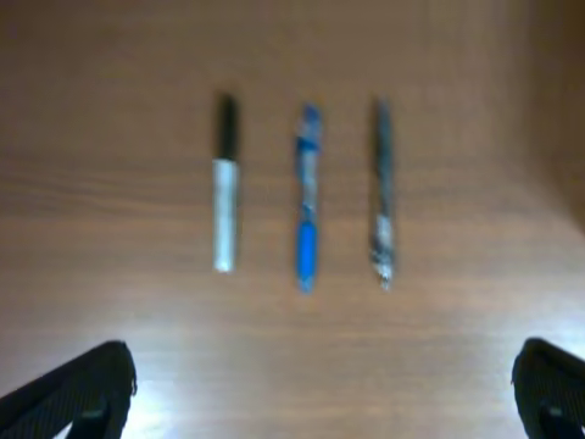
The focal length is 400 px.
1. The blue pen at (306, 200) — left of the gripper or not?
yes
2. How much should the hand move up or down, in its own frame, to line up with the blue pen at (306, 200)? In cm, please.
down by 4.9cm
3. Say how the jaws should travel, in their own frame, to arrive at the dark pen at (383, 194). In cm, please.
right by 4.1cm, down by 4.4cm, forward by 21.2cm
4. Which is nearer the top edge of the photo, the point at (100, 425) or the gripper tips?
the gripper tips
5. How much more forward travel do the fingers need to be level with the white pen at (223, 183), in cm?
21.1cm
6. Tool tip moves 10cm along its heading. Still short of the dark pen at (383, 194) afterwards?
yes
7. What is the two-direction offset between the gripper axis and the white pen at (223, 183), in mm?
left by 80mm, down by 35mm
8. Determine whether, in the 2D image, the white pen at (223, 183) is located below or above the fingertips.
above
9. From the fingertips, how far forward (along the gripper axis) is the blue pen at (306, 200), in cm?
21.1cm
